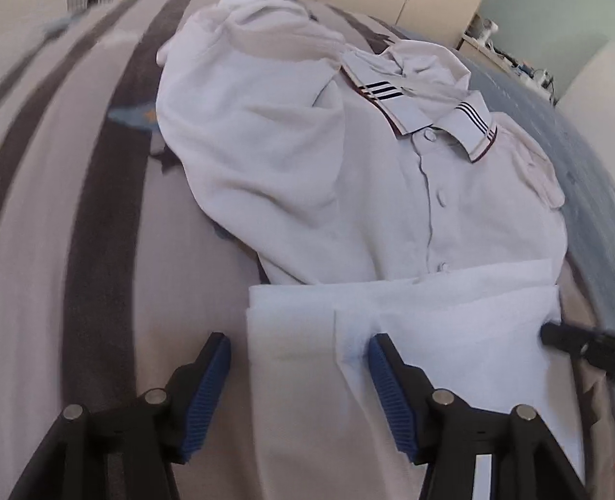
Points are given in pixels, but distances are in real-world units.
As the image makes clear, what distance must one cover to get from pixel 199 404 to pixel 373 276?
0.102 metres

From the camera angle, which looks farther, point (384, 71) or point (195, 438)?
point (384, 71)

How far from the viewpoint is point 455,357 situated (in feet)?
0.434

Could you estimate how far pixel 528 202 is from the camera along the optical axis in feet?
0.711

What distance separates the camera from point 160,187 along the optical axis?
0.485 ft

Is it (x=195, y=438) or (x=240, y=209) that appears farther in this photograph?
(x=240, y=209)

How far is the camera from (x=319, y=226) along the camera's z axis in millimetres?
148

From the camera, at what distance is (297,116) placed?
0.504 ft

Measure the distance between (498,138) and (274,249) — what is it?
240mm

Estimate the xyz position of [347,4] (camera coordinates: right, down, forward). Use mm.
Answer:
(160, -950, 860)

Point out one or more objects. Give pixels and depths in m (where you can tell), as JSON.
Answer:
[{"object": "white polo shirt", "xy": [333, 174], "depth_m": 0.152}, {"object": "striped bed", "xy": [41, 232]}]

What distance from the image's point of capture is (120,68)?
20.4 cm

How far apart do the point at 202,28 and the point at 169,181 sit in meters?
0.112

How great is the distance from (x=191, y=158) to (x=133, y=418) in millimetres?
122

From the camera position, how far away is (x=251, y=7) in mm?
154

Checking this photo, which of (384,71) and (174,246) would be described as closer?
(174,246)

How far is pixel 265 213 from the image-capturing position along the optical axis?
139 mm

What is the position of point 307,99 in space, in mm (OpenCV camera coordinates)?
(0, -88, 160)
